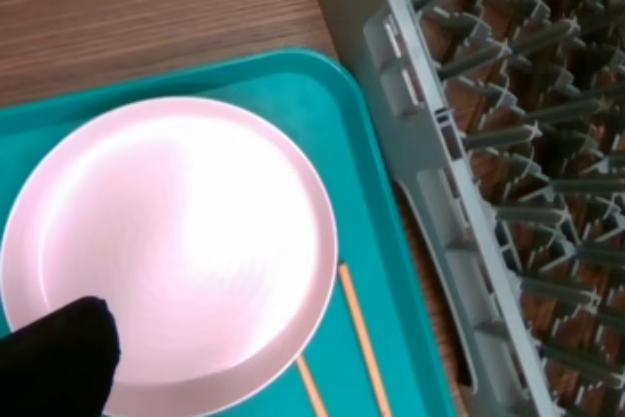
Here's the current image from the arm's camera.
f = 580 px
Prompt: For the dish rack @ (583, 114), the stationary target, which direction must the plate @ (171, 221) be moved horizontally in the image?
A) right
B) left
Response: A

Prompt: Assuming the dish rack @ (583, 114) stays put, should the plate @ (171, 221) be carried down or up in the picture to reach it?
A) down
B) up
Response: B

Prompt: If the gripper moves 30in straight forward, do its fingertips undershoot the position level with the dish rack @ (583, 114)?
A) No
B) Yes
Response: A

